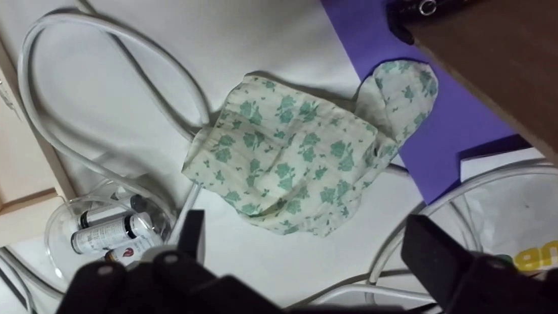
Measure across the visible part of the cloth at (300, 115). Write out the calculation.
Physical size ≈ 15.9 cm
Opposite edges: (245, 75), (378, 174)
Size in pixels = sqrt((378 - 245)^2 + (174 - 75)^2) = 166 px
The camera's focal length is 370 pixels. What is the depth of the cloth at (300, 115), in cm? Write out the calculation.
Depth = focal length * physical size / size in pixels = 370 * 15.9 / 166 = 35.4 cm
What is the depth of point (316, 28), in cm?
33.7
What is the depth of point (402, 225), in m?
0.40
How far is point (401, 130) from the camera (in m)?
0.34
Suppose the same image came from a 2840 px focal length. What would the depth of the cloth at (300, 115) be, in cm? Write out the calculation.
Depth = focal length * physical size / size in pixels = 2840 * 15.9 / 166 = 272.0 cm
